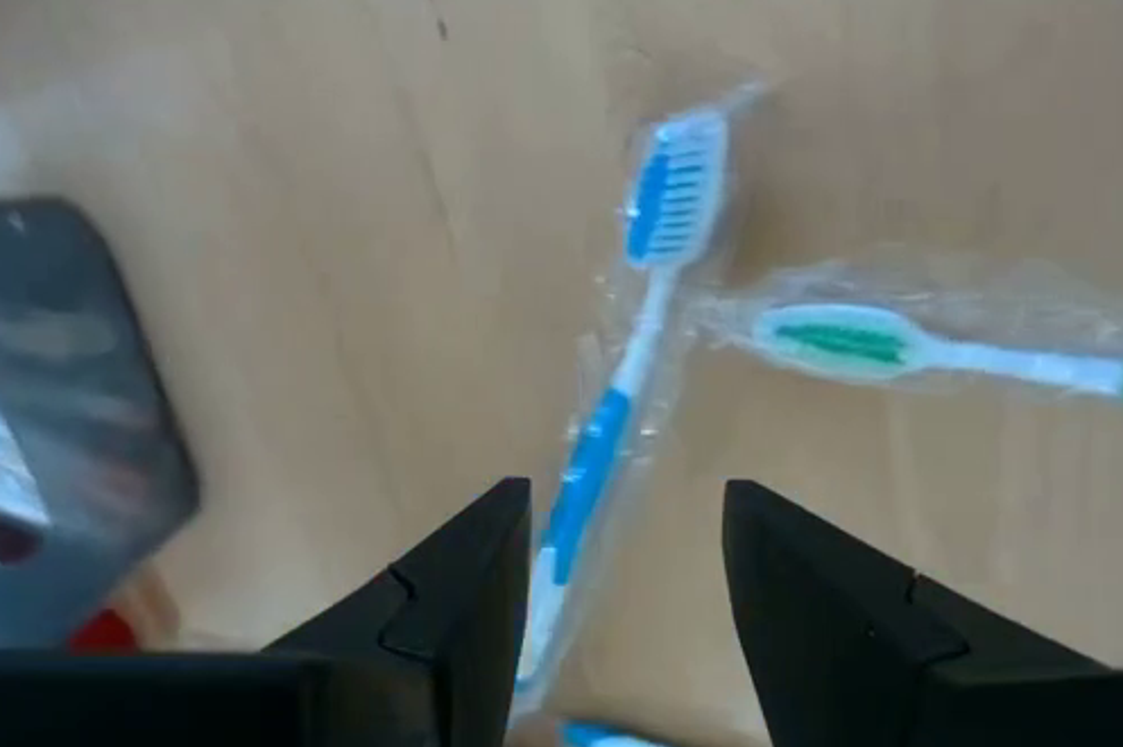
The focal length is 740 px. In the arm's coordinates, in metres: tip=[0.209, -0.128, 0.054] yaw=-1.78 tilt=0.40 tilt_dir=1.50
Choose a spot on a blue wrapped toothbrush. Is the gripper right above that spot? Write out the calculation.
Blue wrapped toothbrush: pixel (616, 399)
Spot straight below the gripper: (714, 364)
Error right in the image ≈ -0.022 m
Error up in the image ≈ -0.012 m
Image right, in the arm's axes = (cos(yaw), sin(yaw)) = (cos(-1.78), sin(-1.78)) = (-0.208, -0.978)
Image up, in the arm's axes = (-sin(yaw), cos(yaw)) = (0.978, -0.208)
Move = error right * image right + error up * image up = -0.022 * (-0.208, -0.978) + (-0.012) * (0.978, -0.208) = (-0.007, 0.024) m
New position = tip + move = (0.209, -0.128) + (-0.007, 0.024) = (0.202, -0.104) m
Distance to move = sqrt((-0.007)^2 + 0.024^2) = 0.025 m
Lined up (within 0.02 m)? 0.025 >= 0.02, so no
